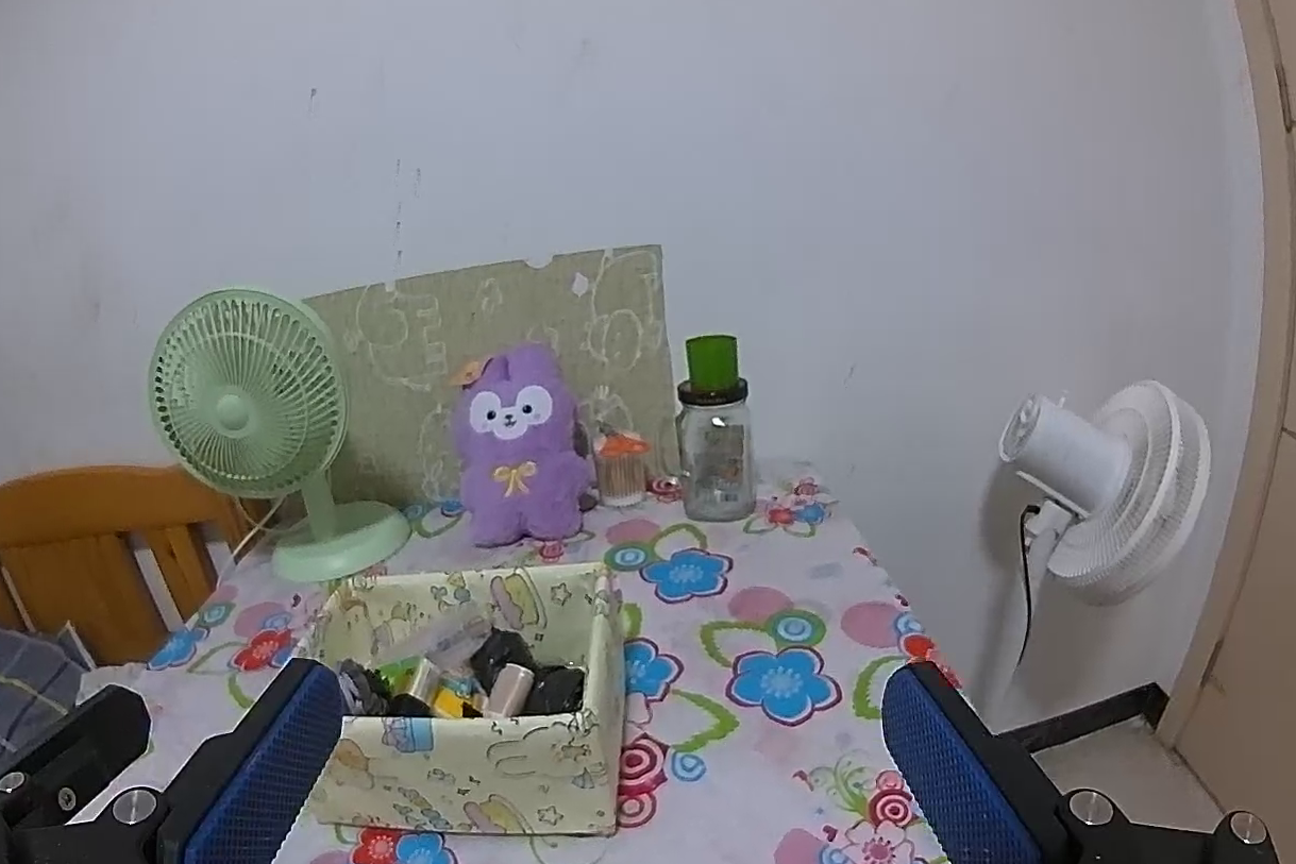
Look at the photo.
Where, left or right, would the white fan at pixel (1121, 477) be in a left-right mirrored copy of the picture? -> left
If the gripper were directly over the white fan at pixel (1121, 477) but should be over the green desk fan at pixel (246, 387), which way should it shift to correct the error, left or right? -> left
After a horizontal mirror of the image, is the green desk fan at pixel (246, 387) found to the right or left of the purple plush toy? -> right
